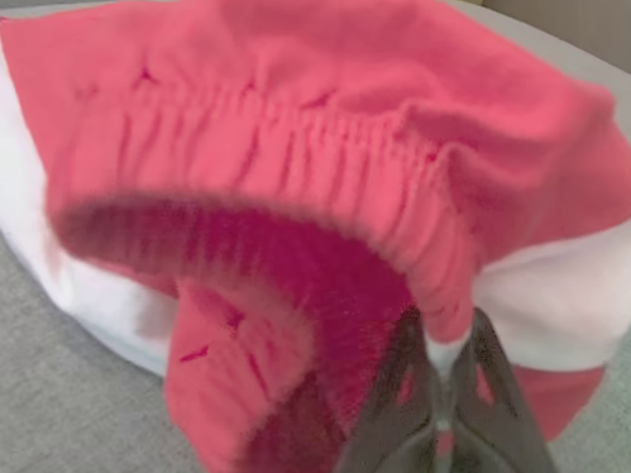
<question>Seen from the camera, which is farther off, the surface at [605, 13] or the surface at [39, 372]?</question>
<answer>The surface at [605, 13].</answer>
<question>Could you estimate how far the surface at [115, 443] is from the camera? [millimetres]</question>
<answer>144 mm.</answer>
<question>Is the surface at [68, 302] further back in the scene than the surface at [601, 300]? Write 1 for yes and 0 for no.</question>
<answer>1</answer>
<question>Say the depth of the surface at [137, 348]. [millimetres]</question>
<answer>157 mm.</answer>
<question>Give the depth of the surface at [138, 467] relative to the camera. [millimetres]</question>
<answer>140 mm.</answer>
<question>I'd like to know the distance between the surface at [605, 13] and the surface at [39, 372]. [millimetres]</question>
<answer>810 mm.</answer>
